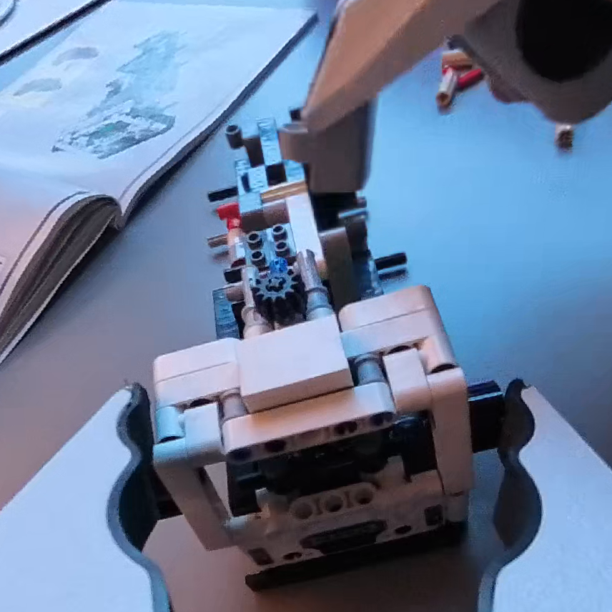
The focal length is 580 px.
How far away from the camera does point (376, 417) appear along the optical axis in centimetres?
12.0

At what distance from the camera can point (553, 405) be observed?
18.2 centimetres

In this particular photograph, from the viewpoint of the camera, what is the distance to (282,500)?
138mm

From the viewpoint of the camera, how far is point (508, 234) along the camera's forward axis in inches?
9.43

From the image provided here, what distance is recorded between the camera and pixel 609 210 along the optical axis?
23.6 centimetres

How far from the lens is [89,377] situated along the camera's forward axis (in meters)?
0.238

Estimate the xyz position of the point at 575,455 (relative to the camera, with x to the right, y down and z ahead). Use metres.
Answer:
(0.050, 0.028, 0.101)

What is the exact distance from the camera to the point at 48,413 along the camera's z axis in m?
0.229

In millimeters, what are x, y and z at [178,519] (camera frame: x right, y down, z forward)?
(-43, 72, 183)

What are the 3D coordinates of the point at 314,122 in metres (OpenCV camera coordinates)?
(0.003, -0.042, 0.158)

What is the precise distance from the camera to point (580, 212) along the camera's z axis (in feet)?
0.784

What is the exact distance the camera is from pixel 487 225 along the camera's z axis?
246 mm
